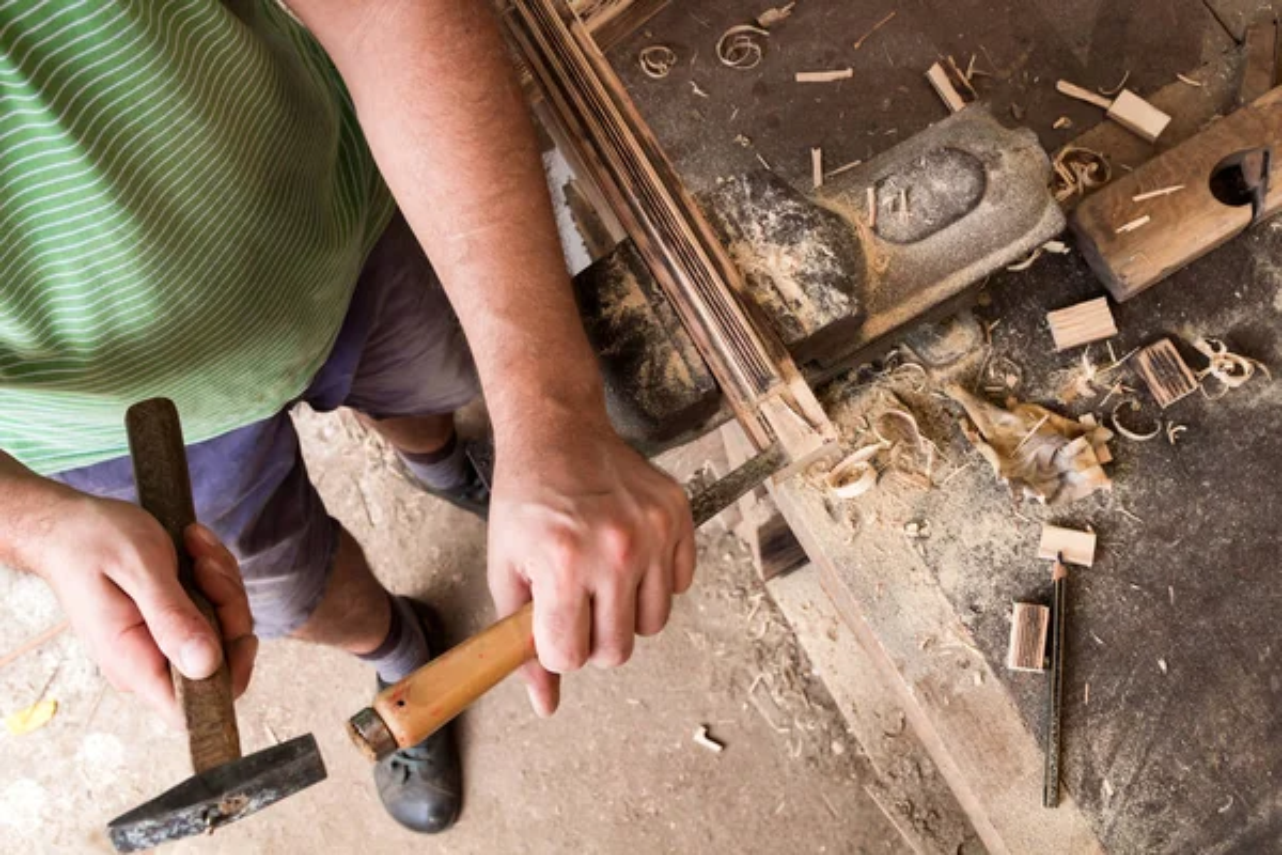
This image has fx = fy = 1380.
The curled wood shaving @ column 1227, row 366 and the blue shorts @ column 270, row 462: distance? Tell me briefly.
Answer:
They're about 0.651 m apart.
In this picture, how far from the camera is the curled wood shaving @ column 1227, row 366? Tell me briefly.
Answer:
The curled wood shaving @ column 1227, row 366 sits about 0.885 m away.
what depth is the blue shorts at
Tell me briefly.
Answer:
It's about 0.979 m away.
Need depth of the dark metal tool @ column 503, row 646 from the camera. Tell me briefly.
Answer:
Estimated at 0.728 m.
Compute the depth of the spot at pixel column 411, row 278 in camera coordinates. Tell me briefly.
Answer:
I'd say 1.013 m.
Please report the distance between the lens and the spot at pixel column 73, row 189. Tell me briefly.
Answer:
Roughly 0.723 m from the viewpoint.
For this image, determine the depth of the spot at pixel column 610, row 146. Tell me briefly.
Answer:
0.839 m, roughly.
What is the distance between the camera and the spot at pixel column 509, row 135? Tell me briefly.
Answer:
About 0.807 m.
